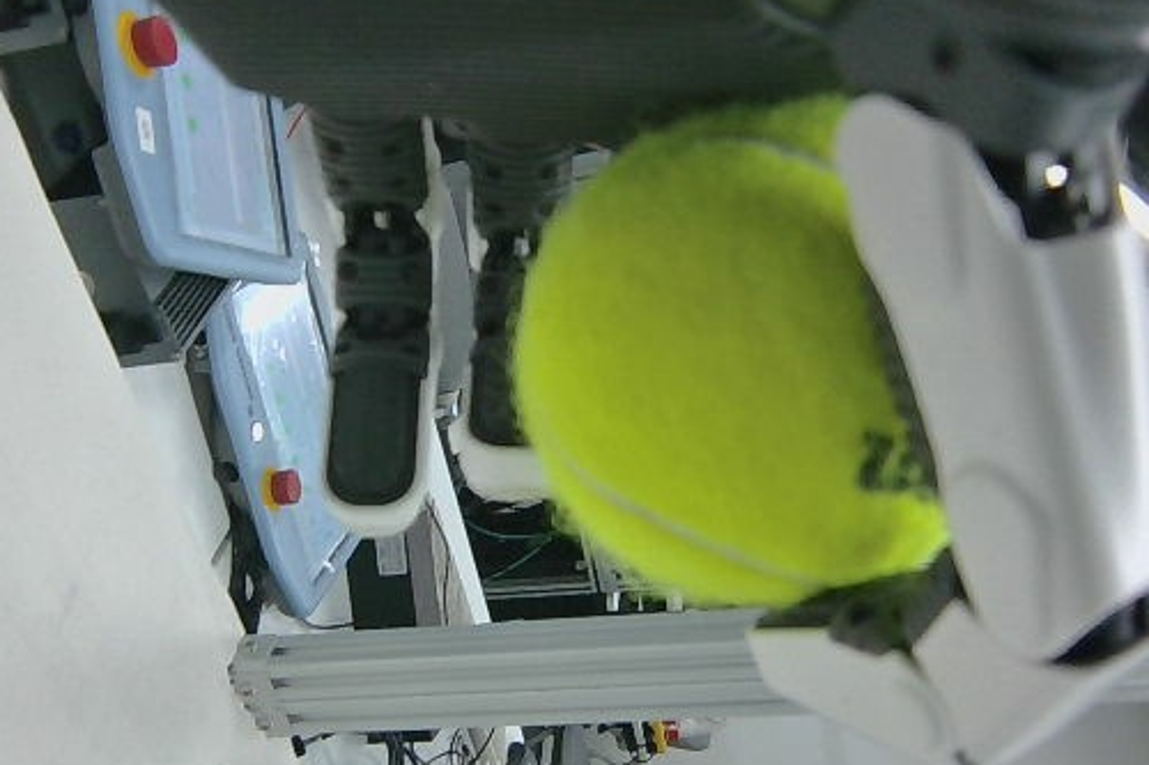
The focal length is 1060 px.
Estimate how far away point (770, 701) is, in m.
0.607
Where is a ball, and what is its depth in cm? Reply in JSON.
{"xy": [731, 354], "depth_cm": 10.3}
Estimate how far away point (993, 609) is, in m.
0.088
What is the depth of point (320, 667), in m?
0.664
